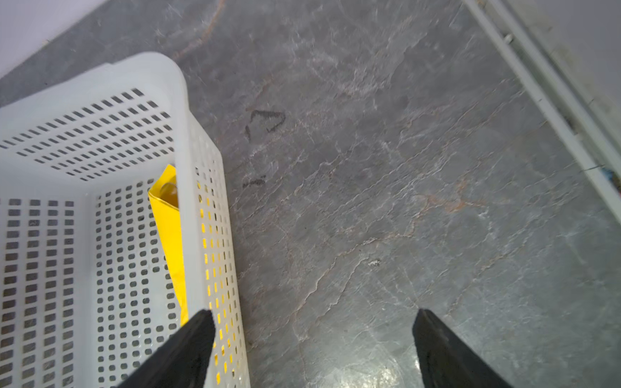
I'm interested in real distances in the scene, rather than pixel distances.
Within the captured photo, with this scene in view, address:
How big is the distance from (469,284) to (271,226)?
7.24 inches

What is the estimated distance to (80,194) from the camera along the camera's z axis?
0.302 metres

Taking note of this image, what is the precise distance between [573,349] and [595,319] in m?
0.026

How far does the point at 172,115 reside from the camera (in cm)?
16.4

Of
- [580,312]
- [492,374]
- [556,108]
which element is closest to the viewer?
[492,374]

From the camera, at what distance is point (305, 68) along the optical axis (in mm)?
261

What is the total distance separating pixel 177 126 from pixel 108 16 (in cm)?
34.5

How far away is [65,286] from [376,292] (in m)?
0.336

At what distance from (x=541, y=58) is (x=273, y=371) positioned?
0.374 m

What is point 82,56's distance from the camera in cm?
35.1

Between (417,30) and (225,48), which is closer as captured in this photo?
(417,30)

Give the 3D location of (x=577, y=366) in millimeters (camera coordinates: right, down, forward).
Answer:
(199, 121, 179)

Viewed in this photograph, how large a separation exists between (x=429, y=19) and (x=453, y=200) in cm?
17.0

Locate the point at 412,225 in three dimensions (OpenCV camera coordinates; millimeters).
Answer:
(93, 26, 217)

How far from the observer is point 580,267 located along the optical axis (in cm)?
18.5

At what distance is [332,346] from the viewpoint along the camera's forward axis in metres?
0.221

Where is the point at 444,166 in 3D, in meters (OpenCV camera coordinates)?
(0.122, -0.024, 0.217)

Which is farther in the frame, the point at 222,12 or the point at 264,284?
the point at 222,12

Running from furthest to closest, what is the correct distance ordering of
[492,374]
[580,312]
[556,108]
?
[556,108], [580,312], [492,374]

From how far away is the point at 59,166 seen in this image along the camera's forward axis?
0.263m

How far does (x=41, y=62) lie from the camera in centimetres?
37.2

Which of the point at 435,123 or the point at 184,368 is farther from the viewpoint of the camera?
the point at 435,123

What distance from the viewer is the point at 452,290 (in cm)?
20.4
